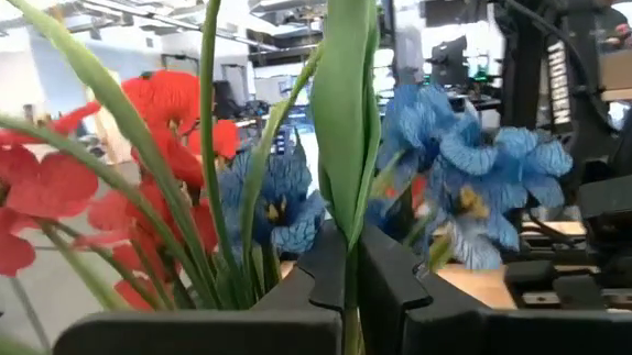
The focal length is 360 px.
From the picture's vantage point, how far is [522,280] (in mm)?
322

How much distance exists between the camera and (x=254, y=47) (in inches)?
184.22

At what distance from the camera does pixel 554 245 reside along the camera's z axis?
0.54 m

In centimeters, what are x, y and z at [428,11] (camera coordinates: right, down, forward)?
(126.7, -186.8, 399.5)

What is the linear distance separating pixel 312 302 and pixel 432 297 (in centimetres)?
2.1

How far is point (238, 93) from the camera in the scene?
4.70 m

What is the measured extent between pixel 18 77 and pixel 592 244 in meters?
5.10

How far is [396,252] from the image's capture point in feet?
0.27

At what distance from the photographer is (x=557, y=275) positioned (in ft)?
1.01

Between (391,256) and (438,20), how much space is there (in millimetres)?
4524

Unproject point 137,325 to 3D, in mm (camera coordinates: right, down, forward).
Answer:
(-18, 15, 35)

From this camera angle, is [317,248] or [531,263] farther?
[531,263]

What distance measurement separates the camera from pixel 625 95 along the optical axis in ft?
5.68

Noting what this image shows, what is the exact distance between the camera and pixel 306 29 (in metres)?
4.71

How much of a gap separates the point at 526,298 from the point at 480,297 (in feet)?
0.51

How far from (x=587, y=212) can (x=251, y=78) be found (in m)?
4.74

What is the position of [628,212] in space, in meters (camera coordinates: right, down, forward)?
(0.231, 0.026, 0.260)

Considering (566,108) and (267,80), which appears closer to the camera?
(566,108)

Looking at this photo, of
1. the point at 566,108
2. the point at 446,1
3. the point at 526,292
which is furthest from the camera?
the point at 446,1

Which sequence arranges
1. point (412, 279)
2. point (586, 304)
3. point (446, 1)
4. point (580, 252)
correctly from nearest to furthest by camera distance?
point (412, 279) < point (586, 304) < point (580, 252) < point (446, 1)

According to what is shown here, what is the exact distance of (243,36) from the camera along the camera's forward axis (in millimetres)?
4657

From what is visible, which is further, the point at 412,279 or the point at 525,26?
the point at 525,26

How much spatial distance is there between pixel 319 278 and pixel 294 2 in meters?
5.13
